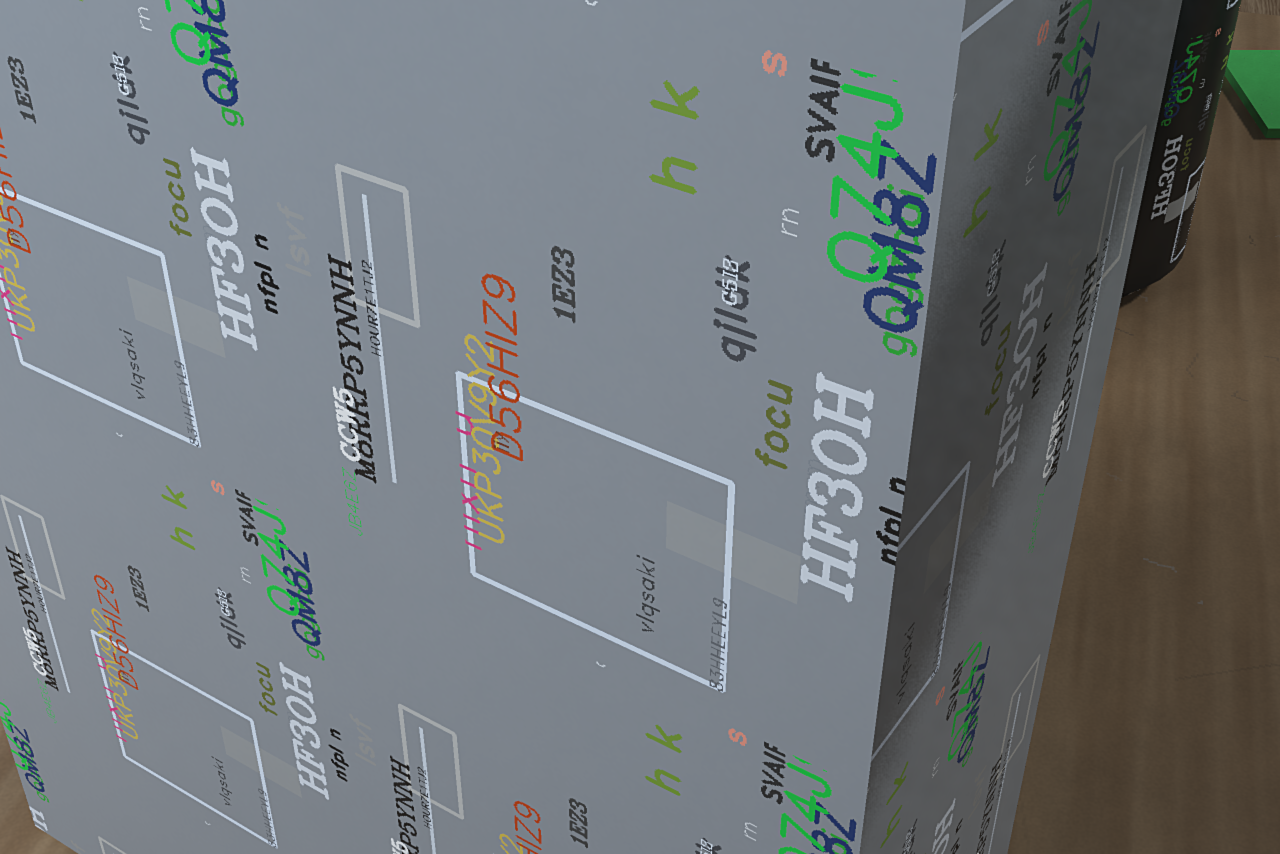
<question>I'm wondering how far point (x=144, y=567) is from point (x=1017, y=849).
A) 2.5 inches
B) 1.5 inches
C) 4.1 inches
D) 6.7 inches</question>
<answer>D</answer>
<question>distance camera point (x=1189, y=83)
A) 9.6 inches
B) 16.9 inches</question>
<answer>B</answer>
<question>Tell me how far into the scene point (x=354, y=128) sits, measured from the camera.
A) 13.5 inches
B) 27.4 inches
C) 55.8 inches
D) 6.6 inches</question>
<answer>D</answer>
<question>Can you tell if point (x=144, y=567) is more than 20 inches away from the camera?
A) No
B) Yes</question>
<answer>A</answer>
